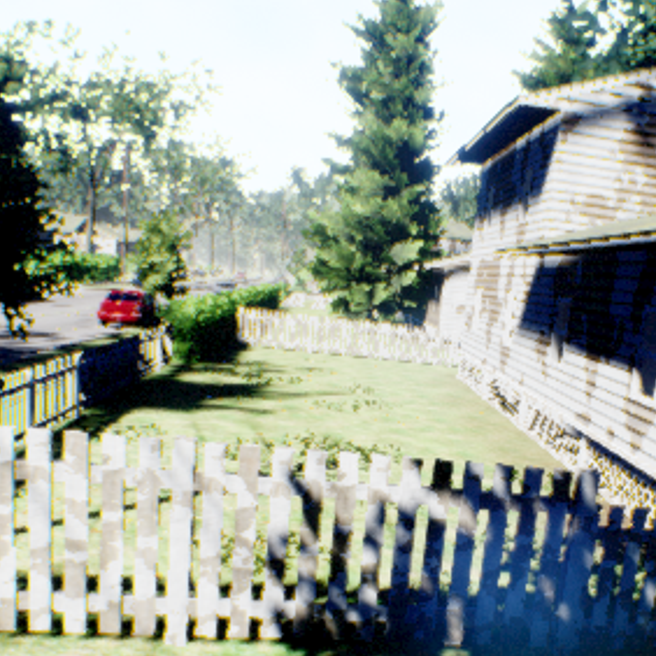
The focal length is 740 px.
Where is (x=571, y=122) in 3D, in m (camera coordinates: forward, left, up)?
(18.68, -6.08, 5.03)

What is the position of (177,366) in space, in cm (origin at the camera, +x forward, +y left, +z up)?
(2541, 465, -139)

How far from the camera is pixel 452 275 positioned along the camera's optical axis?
42.1m

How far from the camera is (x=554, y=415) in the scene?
649 inches

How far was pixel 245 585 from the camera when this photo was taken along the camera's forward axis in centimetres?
683

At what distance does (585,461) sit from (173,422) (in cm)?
879

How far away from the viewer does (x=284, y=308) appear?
225 feet

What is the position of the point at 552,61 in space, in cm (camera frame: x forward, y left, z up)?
(4622, -1375, 1579)

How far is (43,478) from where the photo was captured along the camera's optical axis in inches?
267

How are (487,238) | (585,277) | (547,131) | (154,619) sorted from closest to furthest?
(154,619) < (585,277) < (547,131) < (487,238)

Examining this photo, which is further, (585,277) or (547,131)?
(547,131)

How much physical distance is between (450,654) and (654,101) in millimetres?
16341

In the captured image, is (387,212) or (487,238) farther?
(387,212)

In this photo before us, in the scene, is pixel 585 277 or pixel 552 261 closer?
pixel 585 277

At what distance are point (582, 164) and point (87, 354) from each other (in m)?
12.5

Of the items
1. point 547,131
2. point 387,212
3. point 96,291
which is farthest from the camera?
point 96,291

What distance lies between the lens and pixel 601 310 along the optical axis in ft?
46.4

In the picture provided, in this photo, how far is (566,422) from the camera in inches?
592

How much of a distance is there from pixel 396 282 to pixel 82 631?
4128cm

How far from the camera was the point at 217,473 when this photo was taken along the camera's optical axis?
6.76m

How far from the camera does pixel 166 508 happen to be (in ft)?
35.7

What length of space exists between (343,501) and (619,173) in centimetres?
1507

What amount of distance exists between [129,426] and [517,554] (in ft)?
34.4
